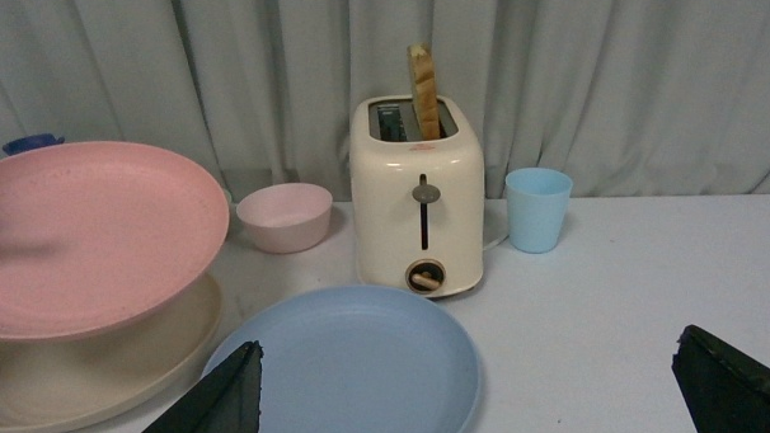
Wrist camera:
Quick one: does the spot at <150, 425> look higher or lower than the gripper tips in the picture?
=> Lower
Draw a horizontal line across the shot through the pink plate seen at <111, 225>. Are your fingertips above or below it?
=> Below
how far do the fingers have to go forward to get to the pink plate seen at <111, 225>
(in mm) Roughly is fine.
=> Around 301 mm
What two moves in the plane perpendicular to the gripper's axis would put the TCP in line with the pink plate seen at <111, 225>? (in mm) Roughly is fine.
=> Left by 265 mm and down by 144 mm
